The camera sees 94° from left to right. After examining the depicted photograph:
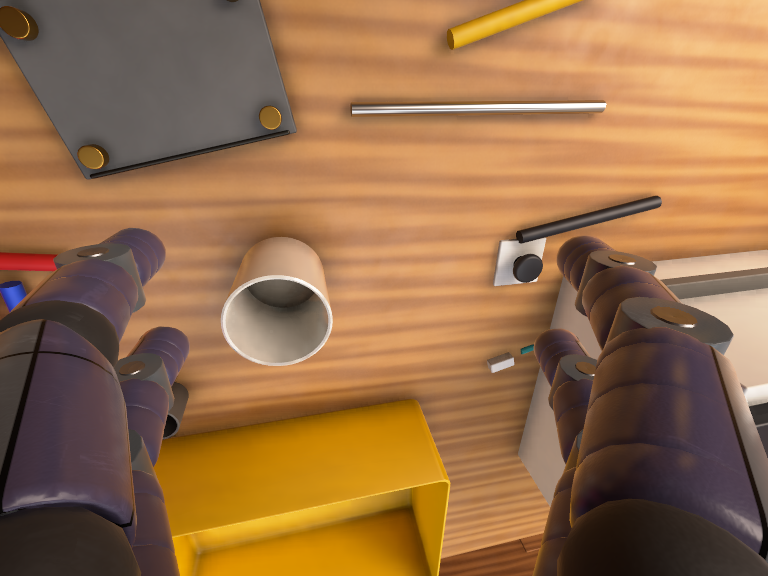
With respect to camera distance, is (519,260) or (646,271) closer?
(646,271)

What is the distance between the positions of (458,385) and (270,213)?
35.3 centimetres

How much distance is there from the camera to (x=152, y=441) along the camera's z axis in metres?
0.11

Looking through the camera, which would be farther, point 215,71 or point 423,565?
point 423,565

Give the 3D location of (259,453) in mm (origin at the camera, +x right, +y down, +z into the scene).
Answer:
(-151, 200, 432)

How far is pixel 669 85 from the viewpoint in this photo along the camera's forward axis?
0.38m

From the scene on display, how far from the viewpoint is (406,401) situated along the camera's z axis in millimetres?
505

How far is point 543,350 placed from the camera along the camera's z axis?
15.7 cm

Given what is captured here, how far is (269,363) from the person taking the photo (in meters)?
0.32

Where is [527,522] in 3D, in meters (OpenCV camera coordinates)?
(0.305, 0.498, 0.757)

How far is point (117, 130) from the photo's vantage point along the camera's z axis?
0.940 ft

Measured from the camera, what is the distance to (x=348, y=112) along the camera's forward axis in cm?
32.8

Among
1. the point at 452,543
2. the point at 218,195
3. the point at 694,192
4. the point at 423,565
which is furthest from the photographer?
the point at 452,543

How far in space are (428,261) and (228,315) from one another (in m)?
0.22

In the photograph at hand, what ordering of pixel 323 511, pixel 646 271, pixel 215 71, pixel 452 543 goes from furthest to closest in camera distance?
1. pixel 452 543
2. pixel 323 511
3. pixel 215 71
4. pixel 646 271

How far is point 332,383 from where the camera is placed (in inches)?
18.56

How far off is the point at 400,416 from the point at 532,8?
461 millimetres

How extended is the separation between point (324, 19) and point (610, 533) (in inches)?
14.24

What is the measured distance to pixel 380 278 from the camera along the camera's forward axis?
1.359 feet

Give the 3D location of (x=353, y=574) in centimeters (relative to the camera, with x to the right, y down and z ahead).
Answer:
(-4.6, 43.3, 54.0)

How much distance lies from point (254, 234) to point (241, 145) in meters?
0.09

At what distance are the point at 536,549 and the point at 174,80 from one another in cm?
150.4

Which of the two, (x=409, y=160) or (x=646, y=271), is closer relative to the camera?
(x=646, y=271)
